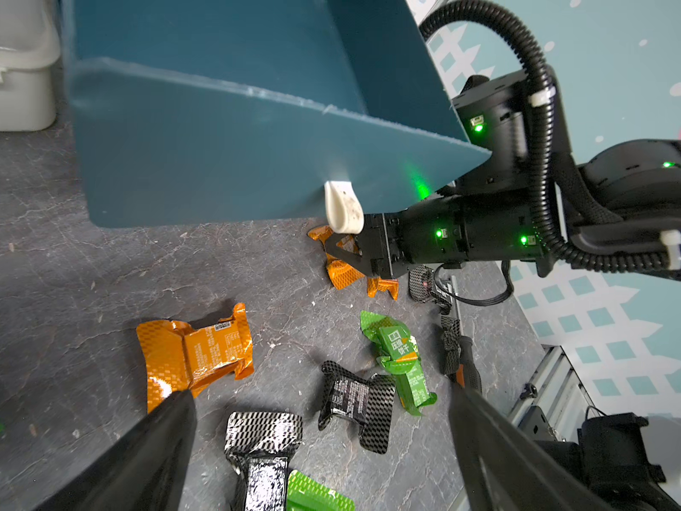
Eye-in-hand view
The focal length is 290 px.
Prompt: Verify: the spot at <599, 30> has smaller depth from the camera than the spot at <89, 400>. True or false?
Response: False.

Prompt: Estimate the camera's range to the spot at <267, 251>. Report lengths in mm.
Response: In this image, the depth of the spot at <267, 251> is roughly 301 mm.

Prompt: Please estimate how far the spot at <582, 363> lies from the spot at <599, 30>. Report lengths in mm.
Response: The actual distance between the spot at <582, 363> and the spot at <599, 30> is close to 567 mm.

Prompt: Let me check the distance from the spot at <108, 354> to the spot at <267, 251>. Report lengths in mm.
Response: The direct distance between the spot at <108, 354> and the spot at <267, 251> works out to 156 mm.

Prompt: Of the spot at <582, 363> and the spot at <408, 186>, which sits deeper in the scene?
Response: When the spot at <582, 363> and the spot at <408, 186> are compared by camera distance, the farther is the spot at <582, 363>.

Prompt: Which is nearer in depth, the spot at <108, 354> or the spot at <392, 252>?
Response: The nearer to the camera, of the spot at <108, 354> and the spot at <392, 252>, is the spot at <108, 354>.

